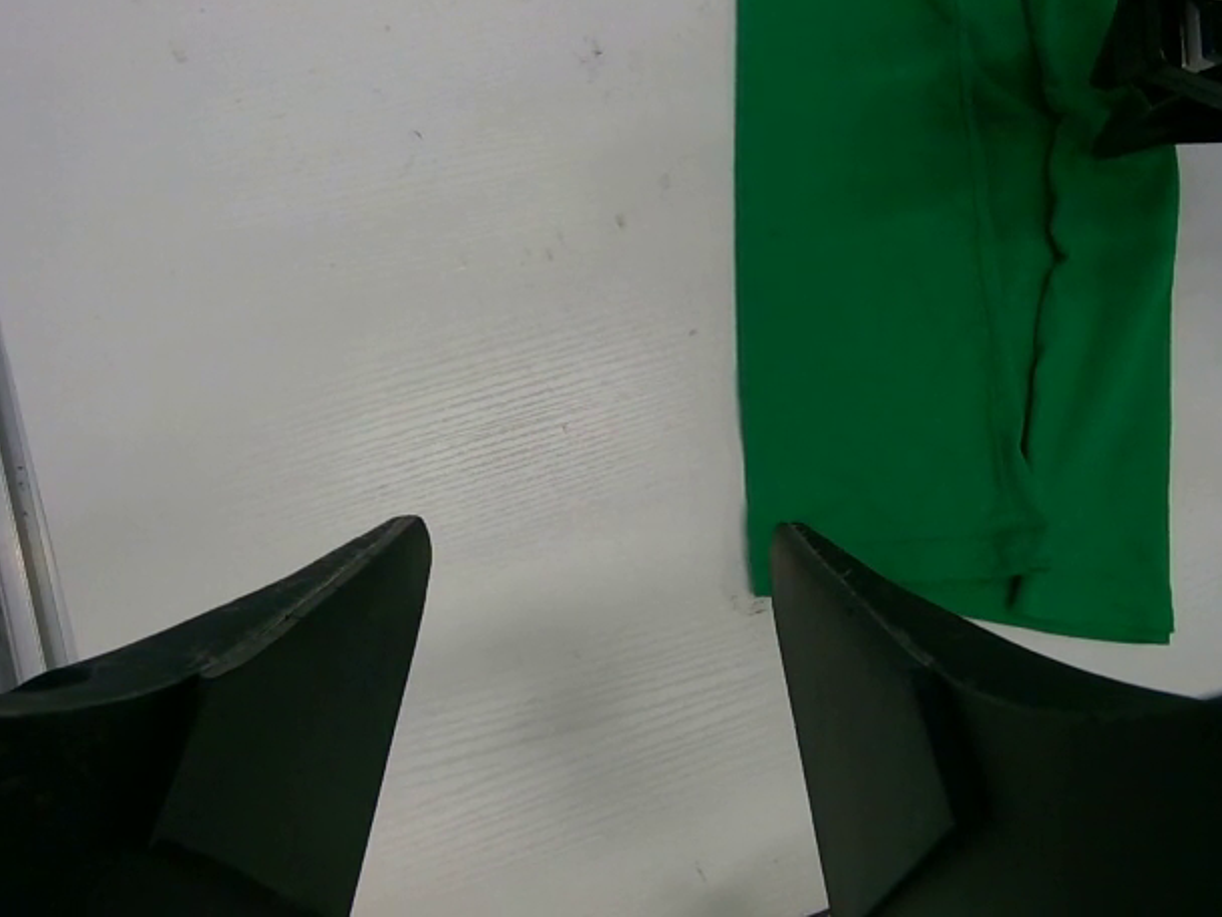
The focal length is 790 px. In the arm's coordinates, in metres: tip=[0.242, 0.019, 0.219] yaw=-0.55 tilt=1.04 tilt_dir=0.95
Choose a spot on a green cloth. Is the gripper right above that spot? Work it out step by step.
Green cloth: at (953, 278)
Spot straight below the gripper: (561, 554)
Error right in the picture ≈ 0.187 m
Error up in the picture ≈ 0.133 m
Picture right, in the arm's axes = (cos(yaw), sin(yaw)) = (cos(-0.55), sin(-0.55)) = (0.853, -0.523)
Picture up, in the arm's axes = (-sin(yaw), cos(yaw)) = (0.523, 0.853)
Move = error right × picture right + error up × picture up = 0.187 × (0.853, -0.523) + 0.133 × (0.523, 0.853) = (0.229, 0.016) m
Target = tip + move = (0.242, 0.019) + (0.229, 0.016) = (0.471, 0.035) m
Length of the move = √(0.229² + 0.016²) = 0.230 m
Lined up (within 0.02 m)? 0.230 ≥ 0.02, so no
